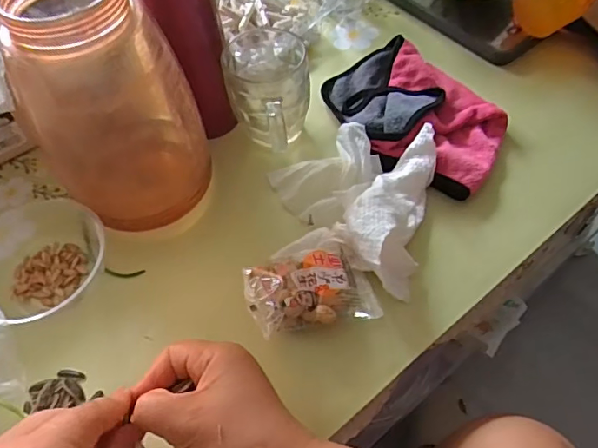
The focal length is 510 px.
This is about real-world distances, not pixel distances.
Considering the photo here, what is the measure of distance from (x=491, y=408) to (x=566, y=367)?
0.30 m

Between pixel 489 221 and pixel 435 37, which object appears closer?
pixel 489 221

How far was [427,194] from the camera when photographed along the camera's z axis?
462 mm

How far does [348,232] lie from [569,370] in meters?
1.05

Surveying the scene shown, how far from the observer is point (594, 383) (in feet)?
3.73

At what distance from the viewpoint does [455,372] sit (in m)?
0.81

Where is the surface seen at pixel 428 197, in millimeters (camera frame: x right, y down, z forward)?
(117, -24, 460)

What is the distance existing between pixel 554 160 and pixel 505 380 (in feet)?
3.59

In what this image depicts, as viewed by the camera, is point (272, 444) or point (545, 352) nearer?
point (272, 444)

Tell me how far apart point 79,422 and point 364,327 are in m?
0.21

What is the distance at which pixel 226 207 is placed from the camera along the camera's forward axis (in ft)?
1.56

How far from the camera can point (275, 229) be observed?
0.46 meters

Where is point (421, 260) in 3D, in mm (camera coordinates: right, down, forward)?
(104, 30, 428)

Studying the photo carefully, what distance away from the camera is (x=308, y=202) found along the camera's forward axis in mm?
461

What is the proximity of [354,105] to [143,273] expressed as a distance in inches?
10.48

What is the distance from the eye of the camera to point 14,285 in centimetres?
43.1

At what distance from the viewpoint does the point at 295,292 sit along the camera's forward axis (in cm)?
38.7

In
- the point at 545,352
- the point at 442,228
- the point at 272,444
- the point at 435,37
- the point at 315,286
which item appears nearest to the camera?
the point at 272,444

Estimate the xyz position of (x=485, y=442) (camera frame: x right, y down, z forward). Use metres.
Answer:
(0.134, 0.157, 0.362)

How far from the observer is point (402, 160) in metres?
0.47

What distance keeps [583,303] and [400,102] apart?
0.89 meters

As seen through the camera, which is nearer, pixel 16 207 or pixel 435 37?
pixel 16 207

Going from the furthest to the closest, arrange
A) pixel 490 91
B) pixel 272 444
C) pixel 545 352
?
pixel 545 352 > pixel 490 91 > pixel 272 444
